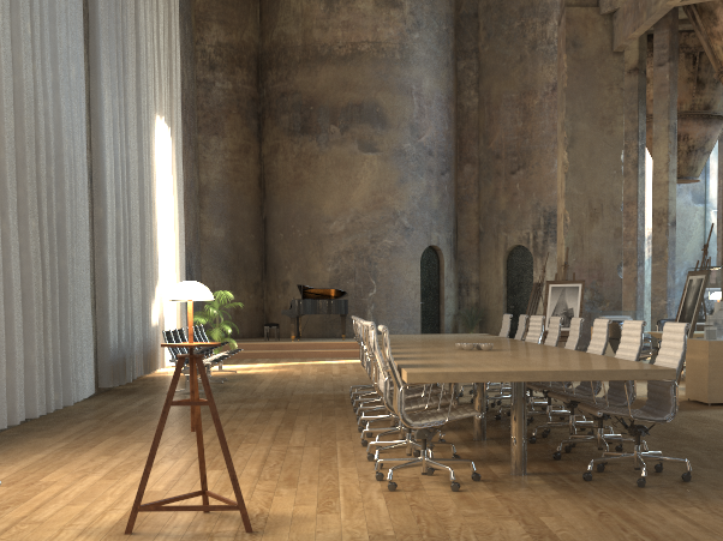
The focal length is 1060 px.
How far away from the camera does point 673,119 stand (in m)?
18.7

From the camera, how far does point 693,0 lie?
53.4ft

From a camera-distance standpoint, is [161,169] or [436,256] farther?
[436,256]

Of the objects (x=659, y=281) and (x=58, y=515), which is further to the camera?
(x=659, y=281)

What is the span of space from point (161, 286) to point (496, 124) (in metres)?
11.8

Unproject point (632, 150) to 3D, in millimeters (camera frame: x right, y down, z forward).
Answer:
(5227, -2297, 20517)

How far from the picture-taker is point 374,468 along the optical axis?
7341mm

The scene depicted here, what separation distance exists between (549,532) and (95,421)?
21.6 feet

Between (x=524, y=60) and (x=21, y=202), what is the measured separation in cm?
1838

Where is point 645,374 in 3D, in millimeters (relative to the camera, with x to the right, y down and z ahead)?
(1675, 613, 6129)

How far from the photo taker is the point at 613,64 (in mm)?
19519

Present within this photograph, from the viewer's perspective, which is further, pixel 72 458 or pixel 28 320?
pixel 28 320

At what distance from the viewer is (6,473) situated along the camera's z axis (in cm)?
738

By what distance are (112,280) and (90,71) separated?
2.71m

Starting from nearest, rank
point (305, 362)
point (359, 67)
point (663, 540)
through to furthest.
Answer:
point (663, 540), point (305, 362), point (359, 67)

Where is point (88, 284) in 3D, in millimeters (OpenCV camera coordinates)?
(-3297, 192, 12985)

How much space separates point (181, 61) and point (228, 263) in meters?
5.16

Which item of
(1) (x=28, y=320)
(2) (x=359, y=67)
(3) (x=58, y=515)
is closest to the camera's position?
(3) (x=58, y=515)

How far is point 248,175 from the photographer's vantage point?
26.9 m

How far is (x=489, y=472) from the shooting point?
7.11m

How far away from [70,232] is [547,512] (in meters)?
7.85

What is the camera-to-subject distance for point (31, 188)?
1070 centimetres

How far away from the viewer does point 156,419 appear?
426 inches
